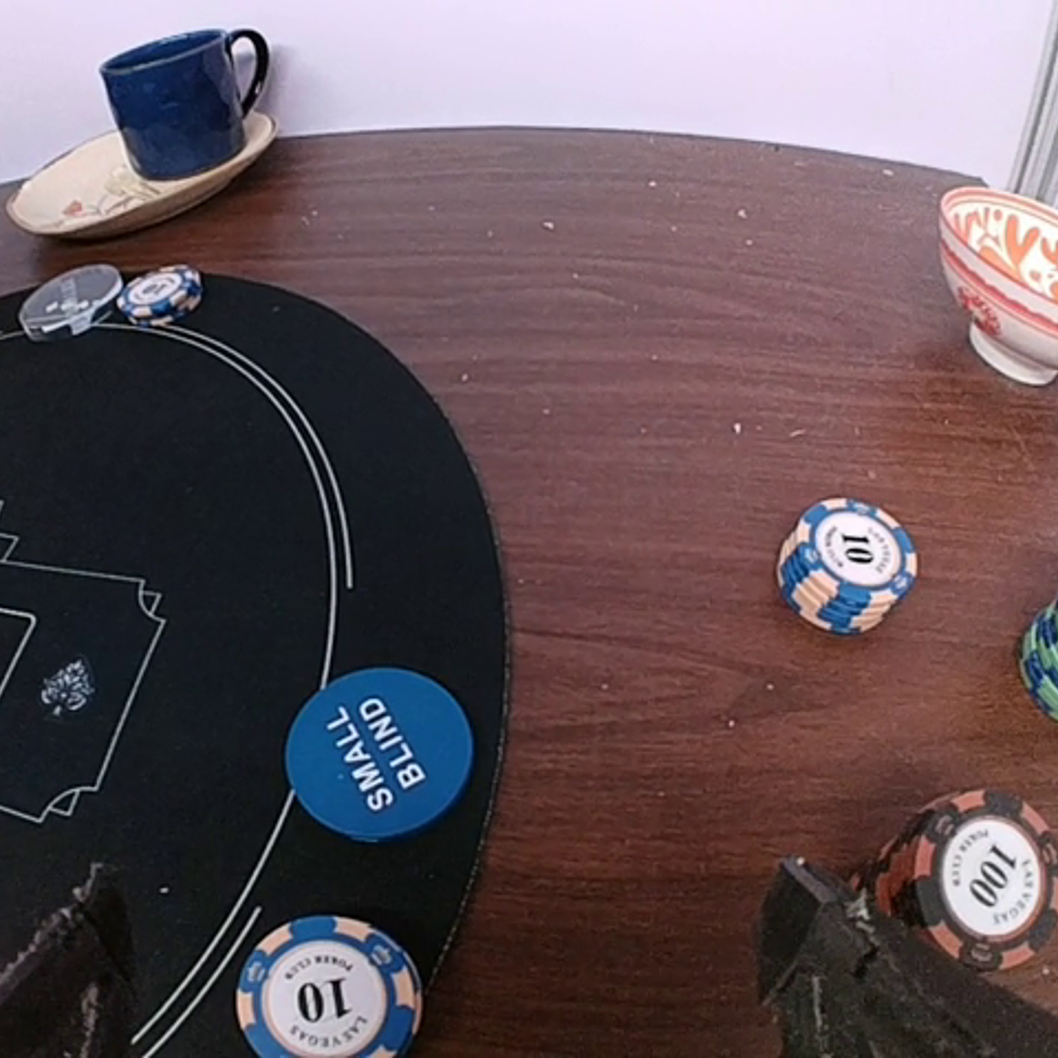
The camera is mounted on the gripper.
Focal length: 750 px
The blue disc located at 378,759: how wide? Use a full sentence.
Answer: Side to side, the width of the blue disc located at 378,759 is about 0.048 m.
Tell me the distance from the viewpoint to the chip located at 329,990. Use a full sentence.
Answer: The photo places the chip located at 329,990 at a depth of 0.140 m.
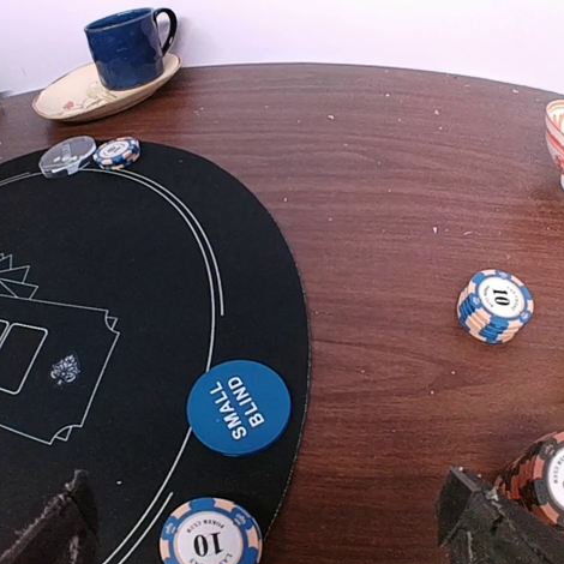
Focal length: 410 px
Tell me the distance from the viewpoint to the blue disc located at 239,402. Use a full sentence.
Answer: The photo places the blue disc located at 239,402 at a depth of 0.184 m.
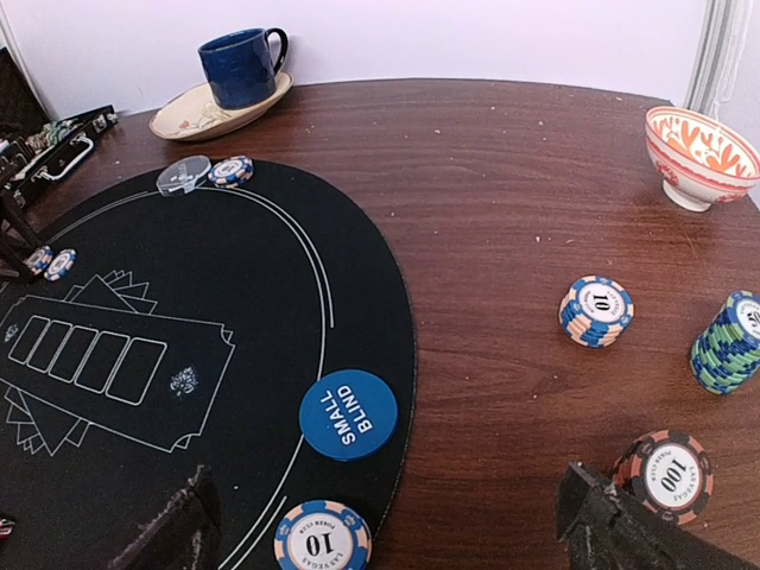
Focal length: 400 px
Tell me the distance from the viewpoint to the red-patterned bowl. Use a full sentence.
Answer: The photo places the red-patterned bowl at a depth of 0.219 m.
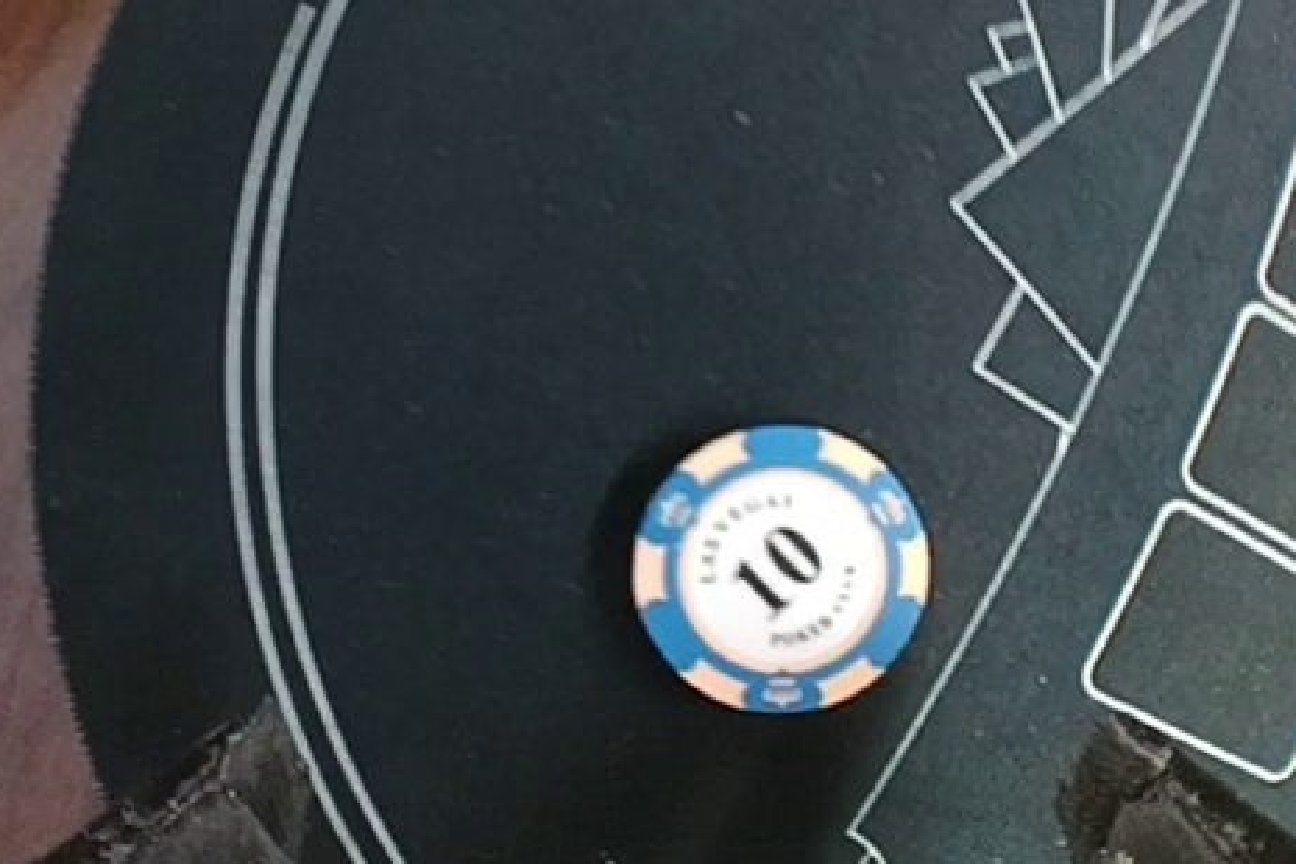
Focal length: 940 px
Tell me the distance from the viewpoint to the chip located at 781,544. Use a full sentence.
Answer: The photo places the chip located at 781,544 at a depth of 0.124 m.
